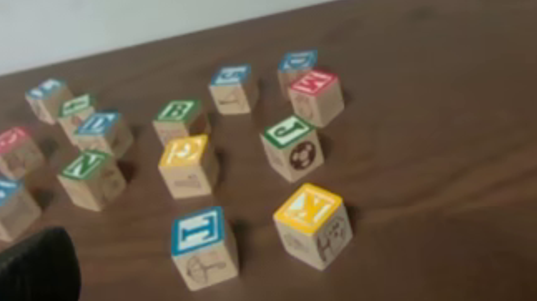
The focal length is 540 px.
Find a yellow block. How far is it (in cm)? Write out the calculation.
Location: (313, 225)
Edges: (288, 251), (341, 198)
Apparent span = √((341 − 288)² + (251 − 198)²) = 75 px
Real span ≈ 4.4 cm
Distance = focal length × real span ÷ apparent span = 540 × 4.4 ÷ 75 = 31.7 cm
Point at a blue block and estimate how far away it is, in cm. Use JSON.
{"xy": [203, 243], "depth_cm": 29.4}
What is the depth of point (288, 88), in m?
0.447
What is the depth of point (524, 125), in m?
0.372
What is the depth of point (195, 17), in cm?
62.5
